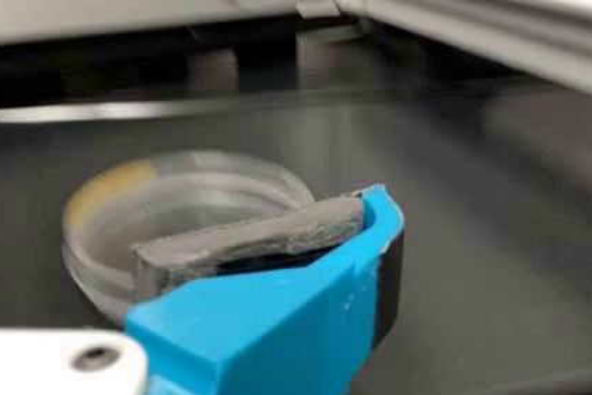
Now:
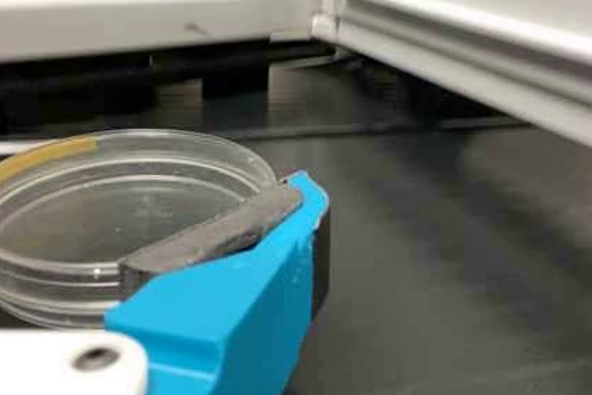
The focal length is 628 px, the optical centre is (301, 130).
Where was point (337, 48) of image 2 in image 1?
[363, 18]
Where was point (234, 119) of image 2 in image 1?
[267, 85]
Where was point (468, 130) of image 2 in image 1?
[488, 91]
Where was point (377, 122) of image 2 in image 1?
[401, 85]
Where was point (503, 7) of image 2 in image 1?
out of view
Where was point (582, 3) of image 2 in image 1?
out of view
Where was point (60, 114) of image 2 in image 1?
[107, 82]
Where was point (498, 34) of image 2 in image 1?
out of view
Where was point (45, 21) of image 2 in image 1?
out of view
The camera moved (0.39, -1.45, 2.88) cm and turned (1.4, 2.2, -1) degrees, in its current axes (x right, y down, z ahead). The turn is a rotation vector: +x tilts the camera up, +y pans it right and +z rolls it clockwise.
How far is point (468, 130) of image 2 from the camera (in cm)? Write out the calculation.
In image 1: (488, 91)
Lens distortion: small
Without the rotation = (488, 91) rotated by (-1.4, -2.2, 1) degrees = (462, 110)
Disparity in y = 110 − 130 = -20 px
Pixels from centre = 110 − 130 = -20 px
Depth = (focal length × move down − pixels from centre × move ahead) / disparity = (628 × (-1.45) − (-20) × 2.88) / (-20) = (-910.6 − (-57.6)) / (-20) = -853 / (-20) = 42.6 cm
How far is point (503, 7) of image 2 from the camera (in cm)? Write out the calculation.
In image 1: out of view, so can't triangulate
Depth by eye ≈ 34.4 cm
